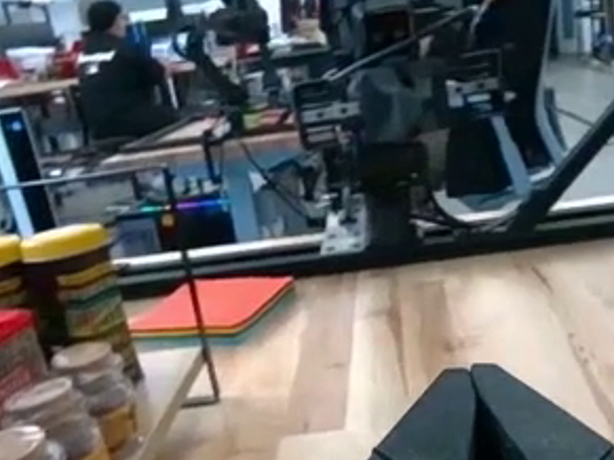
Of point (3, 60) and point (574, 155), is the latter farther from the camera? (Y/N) N
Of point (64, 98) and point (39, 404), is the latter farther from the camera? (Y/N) N
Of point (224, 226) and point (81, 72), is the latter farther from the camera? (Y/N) Y
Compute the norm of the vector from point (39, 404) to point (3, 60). approximately 4.42 metres
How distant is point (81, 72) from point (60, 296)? approximately 3.48 metres
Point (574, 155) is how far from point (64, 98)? approximately 3.52 metres
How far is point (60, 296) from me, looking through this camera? approximately 0.44 metres
